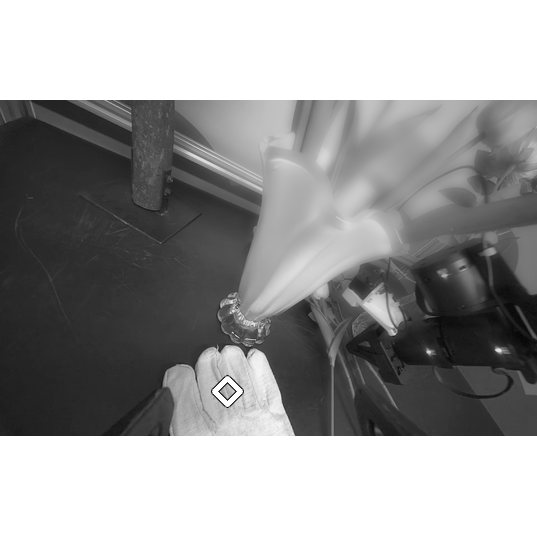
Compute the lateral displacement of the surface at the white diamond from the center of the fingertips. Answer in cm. left 4.5
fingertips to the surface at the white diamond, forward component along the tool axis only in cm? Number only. 7.9
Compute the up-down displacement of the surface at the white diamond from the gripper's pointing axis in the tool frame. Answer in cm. down 11.9
